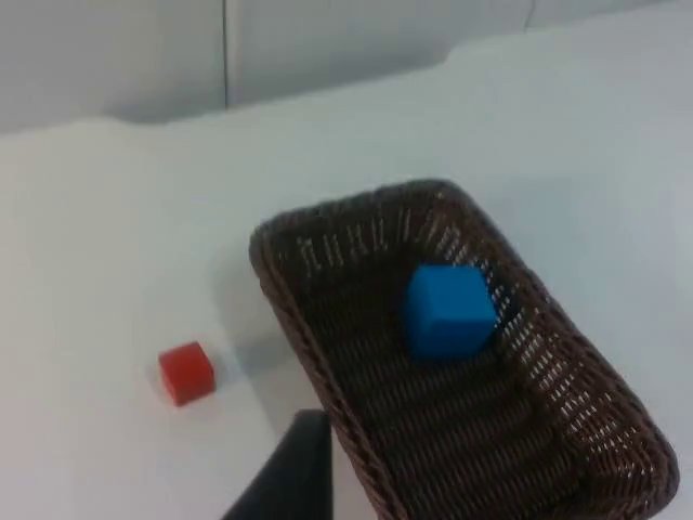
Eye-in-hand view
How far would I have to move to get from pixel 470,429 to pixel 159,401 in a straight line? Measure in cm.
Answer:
I get 21.9 centimetres.
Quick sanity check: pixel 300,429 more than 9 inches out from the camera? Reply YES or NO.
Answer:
NO.
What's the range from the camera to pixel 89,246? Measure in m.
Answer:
0.546 metres from the camera.
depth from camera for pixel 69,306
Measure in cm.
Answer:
It's 50.7 centimetres away.
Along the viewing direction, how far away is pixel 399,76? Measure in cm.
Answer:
Approximately 75.8 centimetres.
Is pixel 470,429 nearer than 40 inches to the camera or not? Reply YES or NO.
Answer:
YES.
